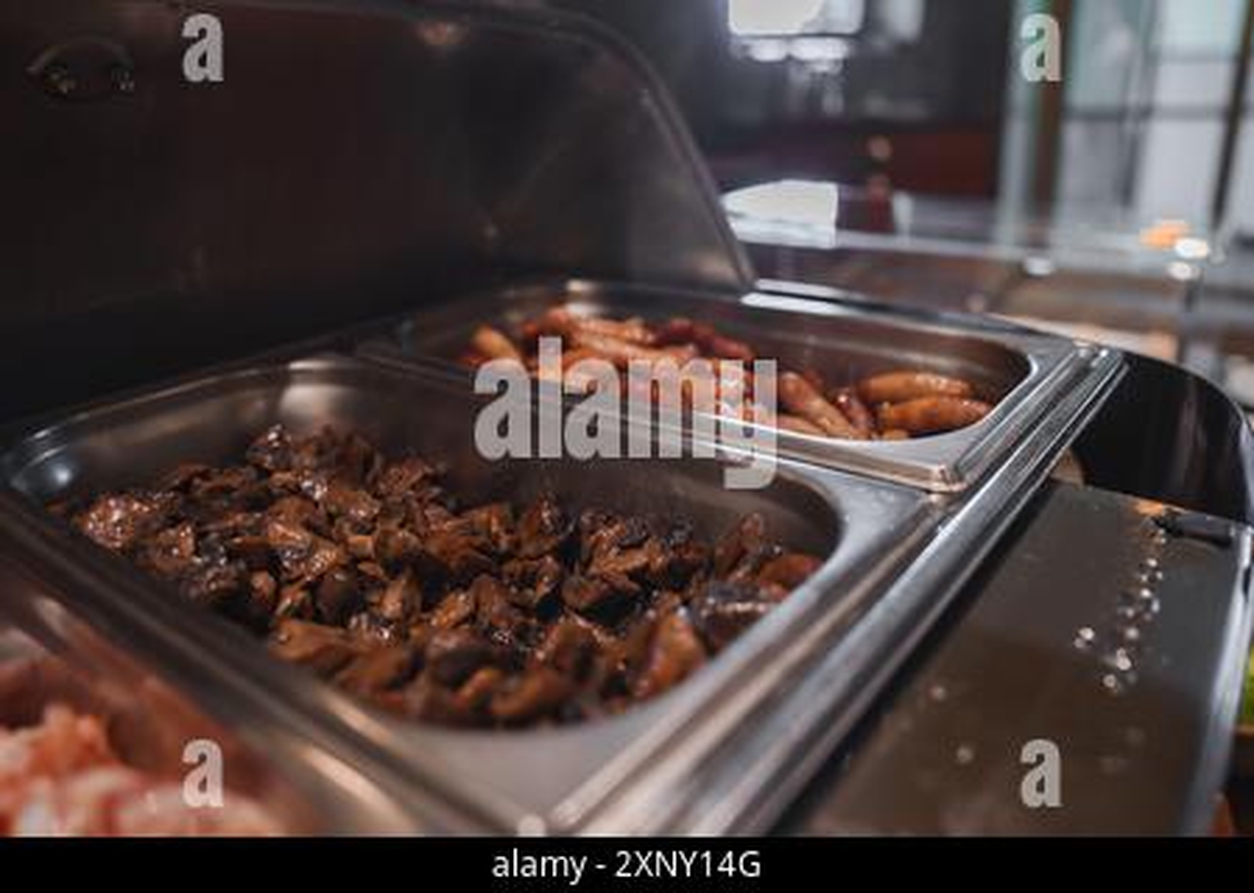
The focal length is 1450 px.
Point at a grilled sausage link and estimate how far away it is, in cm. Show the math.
Position in the image: (911, 386)
Opposite edges: (858, 389), (970, 386)
Apparent size = √((970 - 858)² + (389 - 386)²) = 112 px
Physical size ≈ 4.8 cm
Distance = focal length × physical size / apparent size = 1450 × 4.8 / 112 = 62.1 cm
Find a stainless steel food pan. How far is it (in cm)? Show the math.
Position in the image: (825, 350)
Opposite edges: (372, 339), (1098, 389)
Apparent size = √((1098 - 372)² + (389 - 339)²) = 728 px
Physical size ≈ 32.5 cm
Distance = focal length × physical size / apparent size = 1450 × 32.5 / 728 = 64.7 cm
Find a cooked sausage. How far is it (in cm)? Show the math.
Position in the image: (627, 350)
Opposite edges: (571, 341), (691, 358)
Apparent size = √((691 - 571)² + (358 - 341)²) = 121 px
Physical size ≈ 5.4 cm
Distance = focal length × physical size / apparent size = 1450 × 5.4 / 121 = 64.7 cm
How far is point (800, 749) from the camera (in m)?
0.396
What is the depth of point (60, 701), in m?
0.432
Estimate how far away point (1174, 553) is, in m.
0.487
